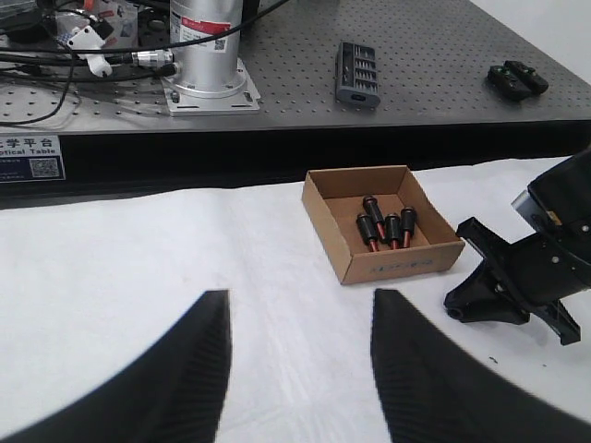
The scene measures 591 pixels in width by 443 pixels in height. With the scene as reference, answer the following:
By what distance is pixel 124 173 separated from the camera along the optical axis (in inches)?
23.81

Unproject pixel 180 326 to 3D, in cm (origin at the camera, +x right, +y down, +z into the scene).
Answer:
(-2.4, 2.6, 9.5)

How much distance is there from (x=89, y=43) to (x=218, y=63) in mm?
164

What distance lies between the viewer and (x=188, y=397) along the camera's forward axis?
8.0 centimetres

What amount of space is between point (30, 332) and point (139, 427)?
428mm

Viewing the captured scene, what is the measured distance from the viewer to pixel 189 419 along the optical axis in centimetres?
8.0

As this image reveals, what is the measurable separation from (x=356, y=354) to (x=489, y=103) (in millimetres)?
546

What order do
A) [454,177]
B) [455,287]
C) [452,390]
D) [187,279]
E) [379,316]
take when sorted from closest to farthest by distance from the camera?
1. [452,390]
2. [379,316]
3. [187,279]
4. [455,287]
5. [454,177]

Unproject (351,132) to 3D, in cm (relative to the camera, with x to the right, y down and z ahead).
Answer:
(8.2, -10.3, 67.6)

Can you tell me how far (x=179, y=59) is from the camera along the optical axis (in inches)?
24.30

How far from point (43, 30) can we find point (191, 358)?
2.320 ft

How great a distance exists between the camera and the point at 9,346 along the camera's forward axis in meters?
0.405

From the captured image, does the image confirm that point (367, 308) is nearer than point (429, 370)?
No

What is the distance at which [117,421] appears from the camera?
0.063 meters

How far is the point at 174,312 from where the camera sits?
1.501ft

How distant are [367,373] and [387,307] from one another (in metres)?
0.375

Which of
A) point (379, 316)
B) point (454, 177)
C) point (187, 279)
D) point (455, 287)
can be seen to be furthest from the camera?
point (454, 177)

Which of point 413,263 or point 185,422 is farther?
point 413,263

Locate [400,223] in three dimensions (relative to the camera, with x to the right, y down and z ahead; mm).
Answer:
(134, 28, 586)

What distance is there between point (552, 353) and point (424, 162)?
1.166 feet

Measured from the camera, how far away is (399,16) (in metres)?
1.049

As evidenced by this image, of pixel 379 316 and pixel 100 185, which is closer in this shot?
pixel 379 316

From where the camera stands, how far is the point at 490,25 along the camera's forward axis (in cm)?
111.2
